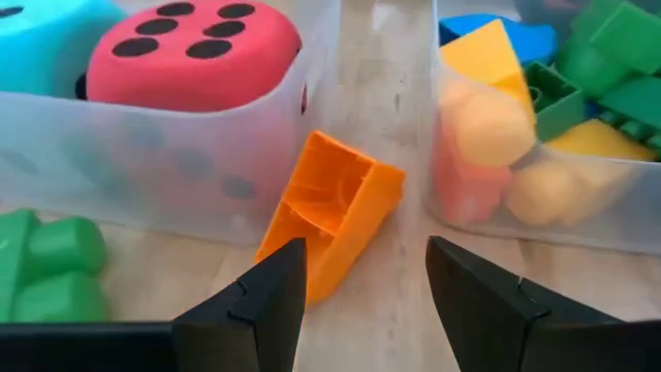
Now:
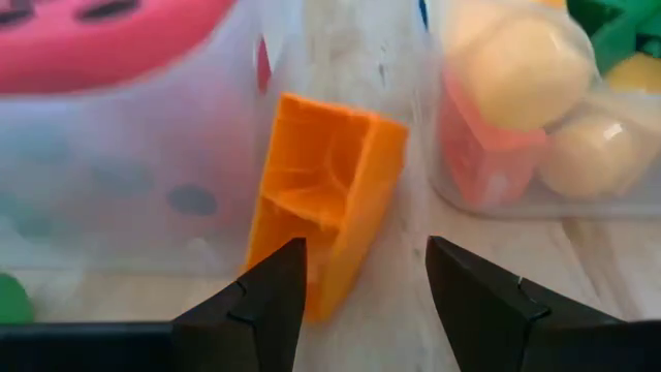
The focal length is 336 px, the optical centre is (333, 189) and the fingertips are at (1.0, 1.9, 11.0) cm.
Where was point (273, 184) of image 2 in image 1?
[292, 195]
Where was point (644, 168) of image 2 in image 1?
[583, 208]
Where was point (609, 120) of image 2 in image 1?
[558, 168]
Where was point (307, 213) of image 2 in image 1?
[312, 221]
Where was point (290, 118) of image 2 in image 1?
[316, 149]
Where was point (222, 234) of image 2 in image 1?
[257, 213]
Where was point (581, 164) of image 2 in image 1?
[534, 198]
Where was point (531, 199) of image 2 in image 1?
[495, 221]
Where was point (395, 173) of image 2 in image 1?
[387, 202]
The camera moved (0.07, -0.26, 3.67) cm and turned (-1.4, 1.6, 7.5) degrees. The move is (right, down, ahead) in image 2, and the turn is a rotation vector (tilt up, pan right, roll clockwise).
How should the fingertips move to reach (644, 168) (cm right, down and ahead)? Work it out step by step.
In image 1: (583, 208)
Lens distortion: small
Corrected for the turn = (583, 208) rotated by (1.4, -1.6, -7.5) degrees = (569, 168)
Shift in x = 569 − 644 = -75 px
Pixels from centre = 569 − 333 = 236 px
Depth = (focal length × move right − pixels from centre × move ahead) / shift = (336 × 0.07 − 236 × 3.67) / (-75) = (23.52 − 866.12) / (-75) = -842.6 / (-75) = 11.2 cm
Right of the camera ≈ 10.6 cm
Down from the camera ≈ -0.7 cm
From the fingertips = (right, down, depth) − fingertips = (10.6, -0.7, 11.2) − (1.0, 1.9, 11.0) = (9.6, -2.6, 0.2) cm
Would the fingertips close on that exact spot? no
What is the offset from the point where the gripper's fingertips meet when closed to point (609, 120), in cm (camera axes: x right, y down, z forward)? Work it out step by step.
In image 1: (558, 168)
Lens distortion: small
Corrected for the turn = (558, 168) rotated by (1.4, -1.6, -7.5) degrees = (540, 132)
Shift in x = 540 − 609 = -69 px
Pixels from centre = 540 − 333 = 207 px
Depth = (focal length × move right − pixels from centre × move ahead) / shift = (336 × 0.07 − 207 × 3.67) / (-69) = (23.52 − 759.69) / (-69) = -736.17 / (-69) = 10.7 cm
Right of the camera ≈ 9.0 cm
Down from the camera ≈ -2.2 cm
From the fingertips = (right, down, depth) − fingertips = (9.0, -2.2, 10.7) − (1.0, 1.9, 11.0) = (8.0, -4.1, -0.3) cm
Would the fingertips close on that exact spot? no
